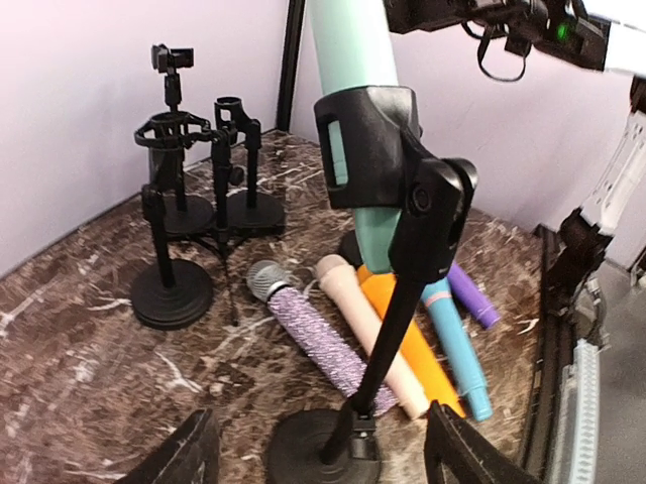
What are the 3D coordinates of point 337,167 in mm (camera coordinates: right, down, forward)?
(9, -29, 133)

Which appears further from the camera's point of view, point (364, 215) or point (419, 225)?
point (364, 215)

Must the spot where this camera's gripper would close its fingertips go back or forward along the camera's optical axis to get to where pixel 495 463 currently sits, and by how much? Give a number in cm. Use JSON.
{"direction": "back", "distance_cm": 3.6}

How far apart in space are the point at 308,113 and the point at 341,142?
0.836 m

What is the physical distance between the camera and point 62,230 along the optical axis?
1.597 ft

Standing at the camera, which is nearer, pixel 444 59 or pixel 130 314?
pixel 130 314

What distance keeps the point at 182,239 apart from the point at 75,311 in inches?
7.66

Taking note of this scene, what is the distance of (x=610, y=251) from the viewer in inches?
24.87

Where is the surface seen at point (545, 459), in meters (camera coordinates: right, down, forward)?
(0.271, 0.254, 0.288)

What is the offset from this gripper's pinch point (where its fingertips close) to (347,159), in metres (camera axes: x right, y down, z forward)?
(0.010, -0.085, 0.035)

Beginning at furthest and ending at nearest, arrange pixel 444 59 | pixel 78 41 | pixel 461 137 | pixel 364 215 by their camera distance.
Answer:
1. pixel 461 137
2. pixel 444 59
3. pixel 78 41
4. pixel 364 215

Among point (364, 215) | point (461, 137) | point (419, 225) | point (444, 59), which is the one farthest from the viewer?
point (461, 137)

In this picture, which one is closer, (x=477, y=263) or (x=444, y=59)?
(x=477, y=263)

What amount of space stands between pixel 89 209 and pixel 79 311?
231mm

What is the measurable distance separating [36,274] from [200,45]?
1.665 ft

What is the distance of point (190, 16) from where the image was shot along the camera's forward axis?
520mm

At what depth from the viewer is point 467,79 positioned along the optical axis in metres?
0.640

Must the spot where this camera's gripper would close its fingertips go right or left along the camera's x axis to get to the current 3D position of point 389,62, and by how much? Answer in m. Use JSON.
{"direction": "right", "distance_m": 0.027}

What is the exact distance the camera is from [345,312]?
41.3 centimetres

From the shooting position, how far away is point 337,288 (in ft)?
1.397

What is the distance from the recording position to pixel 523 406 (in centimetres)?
34.5

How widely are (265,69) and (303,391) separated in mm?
740

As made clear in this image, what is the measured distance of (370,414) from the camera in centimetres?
18.9

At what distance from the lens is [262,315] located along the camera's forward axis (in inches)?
16.59

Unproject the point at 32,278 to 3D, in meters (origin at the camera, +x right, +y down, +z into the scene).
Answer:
(-0.417, 0.052, 0.393)

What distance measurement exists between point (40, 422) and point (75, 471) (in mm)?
70

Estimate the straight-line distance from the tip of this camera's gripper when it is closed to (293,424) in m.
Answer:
0.247
